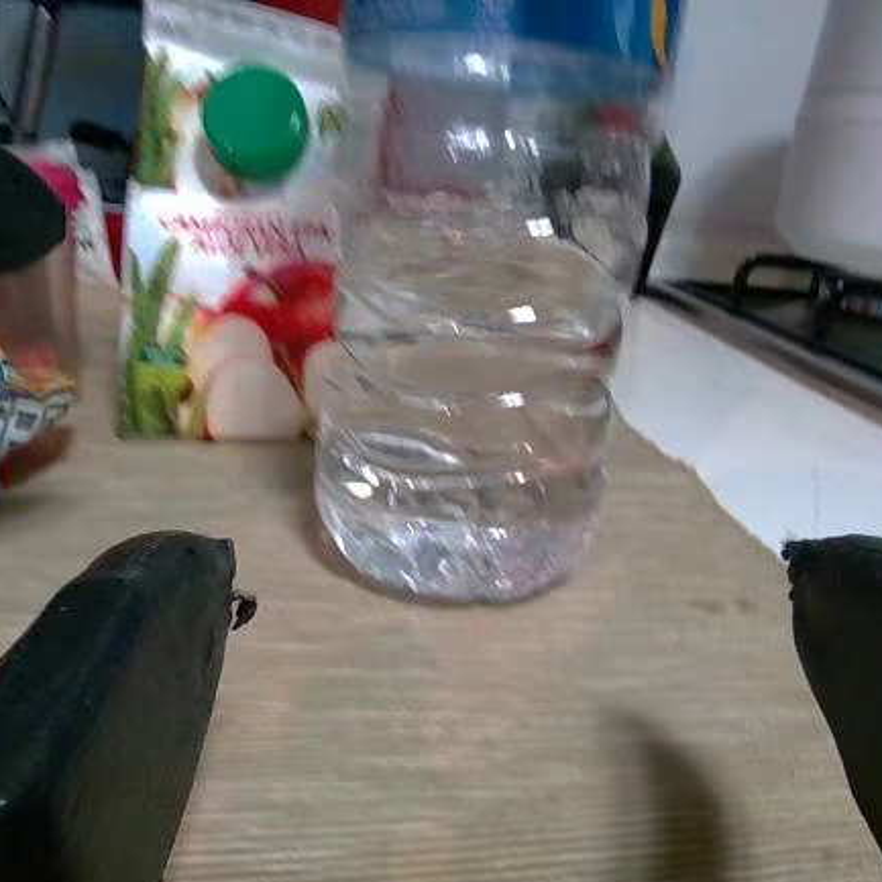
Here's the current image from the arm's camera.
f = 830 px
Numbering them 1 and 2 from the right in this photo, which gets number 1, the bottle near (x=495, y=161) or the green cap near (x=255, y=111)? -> the bottle
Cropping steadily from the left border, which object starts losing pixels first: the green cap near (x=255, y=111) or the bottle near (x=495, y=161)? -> the green cap
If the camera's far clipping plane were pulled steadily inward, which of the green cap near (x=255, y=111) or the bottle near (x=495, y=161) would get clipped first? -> the green cap
